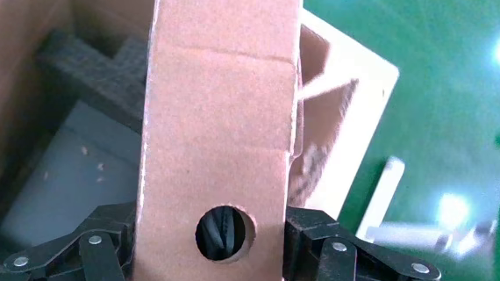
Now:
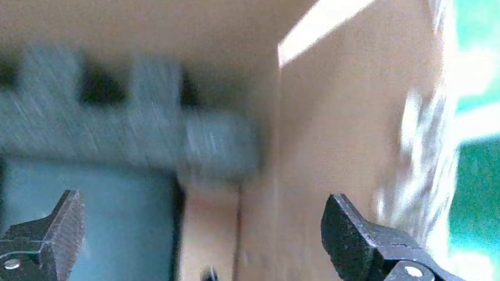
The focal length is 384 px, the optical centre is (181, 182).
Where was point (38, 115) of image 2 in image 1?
[117, 77]
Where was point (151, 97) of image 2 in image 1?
hidden
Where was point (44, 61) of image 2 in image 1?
[134, 48]
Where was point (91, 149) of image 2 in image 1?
[139, 111]
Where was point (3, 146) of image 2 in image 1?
[90, 86]
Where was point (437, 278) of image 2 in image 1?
on the gripper
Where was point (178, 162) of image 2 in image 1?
hidden
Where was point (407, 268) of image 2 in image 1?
on the gripper
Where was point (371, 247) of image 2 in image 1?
on the gripper
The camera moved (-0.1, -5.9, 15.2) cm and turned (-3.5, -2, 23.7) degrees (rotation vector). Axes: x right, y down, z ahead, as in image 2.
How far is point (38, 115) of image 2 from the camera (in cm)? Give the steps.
Same point in image 1: (117, 77)
Lens distortion: small
With the camera's turn undone = (117, 77) rotated by (3.5, 2, -23.7) degrees = (88, 85)
Shift in x = 88 − 38 = 50 px
Pixels from centre = 88 − 181 = -93 px
Depth = (focal length × move right − pixels from centre × move ahead) ÷ shift = (384 × (-0.1) − (-93) × 15.2) ÷ 50 = (-38.4 − (-1413.6)) ÷ 50 = 1375.2 ÷ 50 = 27.5 cm
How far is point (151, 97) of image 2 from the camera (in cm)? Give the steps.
Same point in image 1: hidden, so can't triangulate
Depth ≈ 30.9 cm
